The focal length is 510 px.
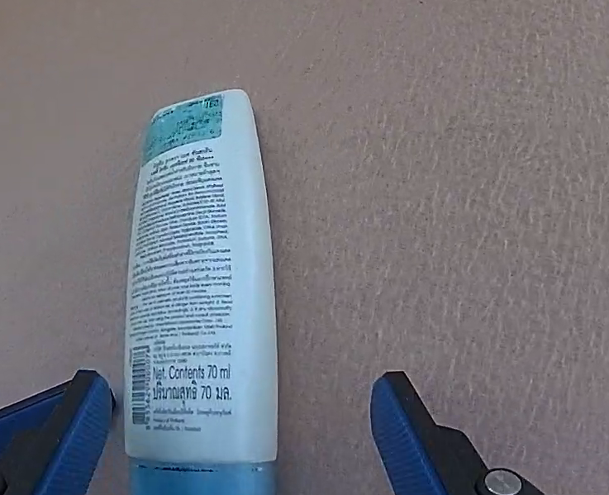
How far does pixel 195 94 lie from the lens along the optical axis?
18.3 cm

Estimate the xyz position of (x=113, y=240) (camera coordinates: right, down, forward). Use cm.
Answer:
(-7.1, -0.3, 18.2)

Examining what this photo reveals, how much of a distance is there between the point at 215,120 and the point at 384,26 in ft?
0.216

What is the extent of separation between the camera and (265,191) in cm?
15.1

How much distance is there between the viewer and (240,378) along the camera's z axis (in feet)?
0.408

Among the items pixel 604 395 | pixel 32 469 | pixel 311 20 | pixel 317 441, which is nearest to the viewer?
pixel 32 469

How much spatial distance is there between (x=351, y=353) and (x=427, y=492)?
0.203ft

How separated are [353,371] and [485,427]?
0.131 feet

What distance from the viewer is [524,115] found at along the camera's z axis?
5.32 inches

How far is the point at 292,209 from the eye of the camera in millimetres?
157

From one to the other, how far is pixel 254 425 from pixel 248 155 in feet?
0.251

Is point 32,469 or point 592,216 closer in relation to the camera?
point 32,469

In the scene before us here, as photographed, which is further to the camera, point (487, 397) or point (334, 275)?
point (334, 275)

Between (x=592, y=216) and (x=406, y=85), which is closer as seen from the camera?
(x=592, y=216)

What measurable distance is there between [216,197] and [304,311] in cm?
4.1

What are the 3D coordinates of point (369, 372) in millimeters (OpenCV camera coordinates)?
(18, 34, 136)

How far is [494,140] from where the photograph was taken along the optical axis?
5.40 inches

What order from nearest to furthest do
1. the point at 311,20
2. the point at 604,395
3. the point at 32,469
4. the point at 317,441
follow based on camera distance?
1. the point at 32,469
2. the point at 604,395
3. the point at 317,441
4. the point at 311,20

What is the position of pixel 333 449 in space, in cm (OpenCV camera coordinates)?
(0.9, 5.6, 13.5)

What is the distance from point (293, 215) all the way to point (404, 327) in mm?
48

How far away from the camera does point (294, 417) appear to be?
5.56 inches

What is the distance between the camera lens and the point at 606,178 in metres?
0.122

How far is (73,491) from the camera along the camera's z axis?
8.3cm
